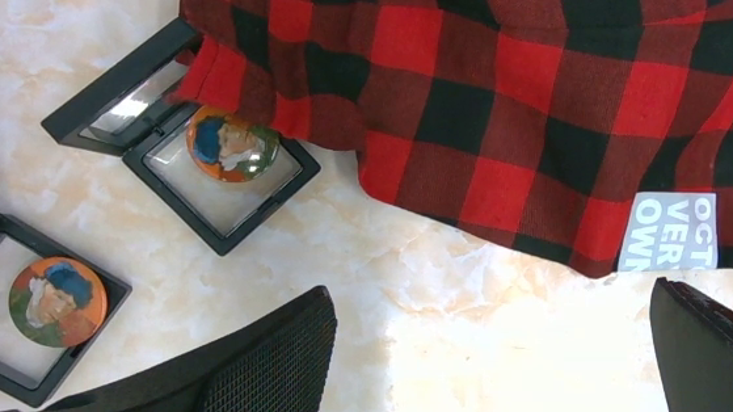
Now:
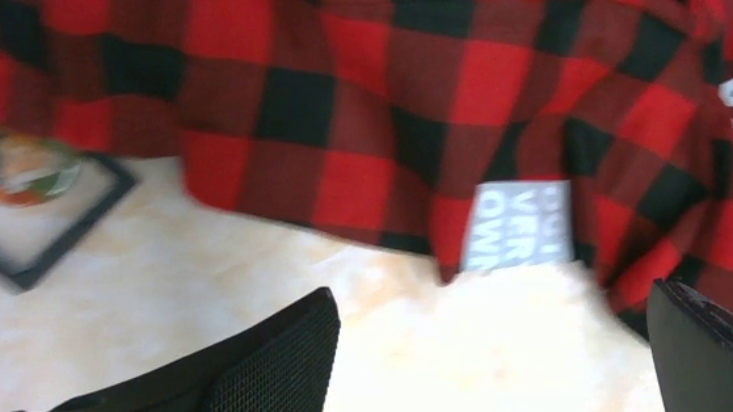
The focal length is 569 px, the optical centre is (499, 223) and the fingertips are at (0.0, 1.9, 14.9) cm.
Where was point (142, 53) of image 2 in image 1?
[338, 60]
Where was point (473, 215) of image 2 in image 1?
[631, 220]
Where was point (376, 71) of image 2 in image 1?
[542, 88]
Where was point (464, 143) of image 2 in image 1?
[622, 155]
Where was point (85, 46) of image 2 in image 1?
[294, 52]
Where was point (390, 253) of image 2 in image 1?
[522, 255]
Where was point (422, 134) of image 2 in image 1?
[581, 146]
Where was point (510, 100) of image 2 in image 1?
[668, 116]
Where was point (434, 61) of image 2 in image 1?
[599, 80]
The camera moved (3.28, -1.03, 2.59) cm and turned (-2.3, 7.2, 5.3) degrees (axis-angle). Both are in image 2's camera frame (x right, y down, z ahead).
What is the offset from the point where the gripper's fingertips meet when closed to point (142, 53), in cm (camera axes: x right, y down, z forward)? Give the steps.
Match in image 1: (338, 60)
Lens distortion: small
With the camera's turn undone = (338, 60) rotated by (2.3, -7.2, -5.3) degrees = (238, 47)
Shift in x = 238 - 142 = 96 px
Pixels from centre = 238 - 499 = -261 px
Depth = (focal length * move right - pixels from centre * move ahead) / shift = (569 * 3.28 - (-261) * 2.59) / 96 = (1866.32 - (-675.99)) / 96 = 2542.31 / 96 = 26.5 cm
Right of the camera ≈ -16.9 cm
Down from the camera ≈ -8.1 cm
From the fingertips = (right, down, depth) - fingertips = (-16.9, -8.1, 26.5) - (0.0, 1.9, 14.9) = (-16.9, -10.0, 11.6) cm
Is that point where the fingertips would close? no
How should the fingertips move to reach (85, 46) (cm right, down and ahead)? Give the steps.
Match in image 1: (294, 52)
Lens distortion: small
With the camera's turn undone = (294, 52) rotated by (2.3, -7.2, -5.3) degrees = (188, 41)
Shift in x = 188 - 85 = 103 px
Pixels from centre = 188 - 499 = -311 px
Depth = (focal length * move right - pixels from centre * move ahead) / shift = (569 * 3.28 - (-311) * 2.59) / 103 = (1866.32 - (-805.49)) / 103 = 2671.81 / 103 = 25.9 cm
Right of the camera ≈ -19.1 cm
Down from the camera ≈ -8.2 cm
From the fingertips = (right, down, depth) - fingertips = (-19.1, -8.2, 25.9) - (0.0, 1.9, 14.9) = (-19.1, -10.1, 11.0) cm
Is that point where the fingertips would close? no
